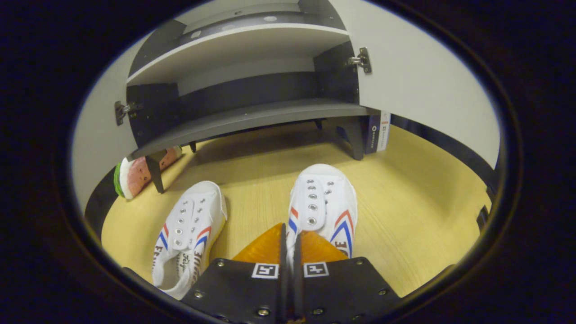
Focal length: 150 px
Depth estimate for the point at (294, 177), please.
18.7 centimeters

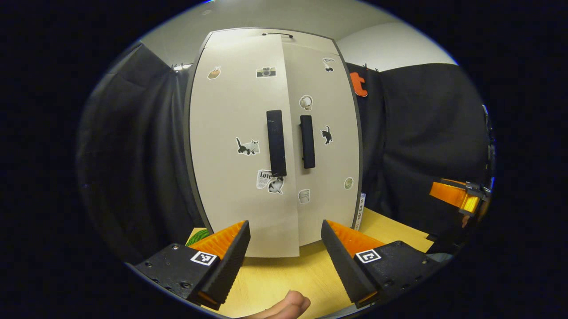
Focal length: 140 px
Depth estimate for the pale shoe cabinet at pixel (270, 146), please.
25.2 centimeters

